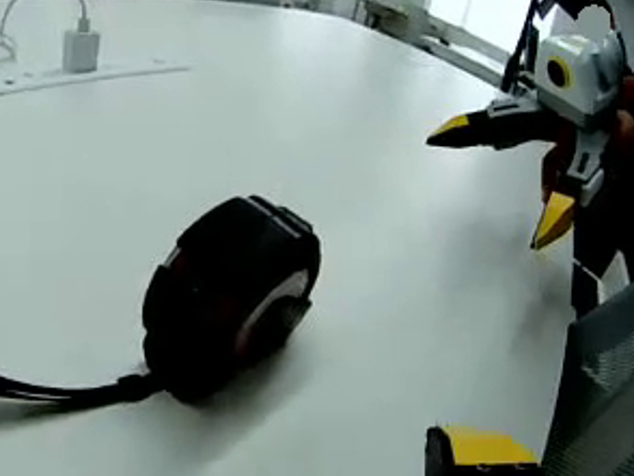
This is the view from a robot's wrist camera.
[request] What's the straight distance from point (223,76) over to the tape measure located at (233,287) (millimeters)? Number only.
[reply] 534
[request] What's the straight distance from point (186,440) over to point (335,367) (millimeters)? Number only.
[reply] 99
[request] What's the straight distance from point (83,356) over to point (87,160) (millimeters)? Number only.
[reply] 198
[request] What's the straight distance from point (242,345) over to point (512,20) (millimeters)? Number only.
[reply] 5798
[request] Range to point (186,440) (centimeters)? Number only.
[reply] 18.9
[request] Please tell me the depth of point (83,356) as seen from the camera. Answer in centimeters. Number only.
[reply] 20.0
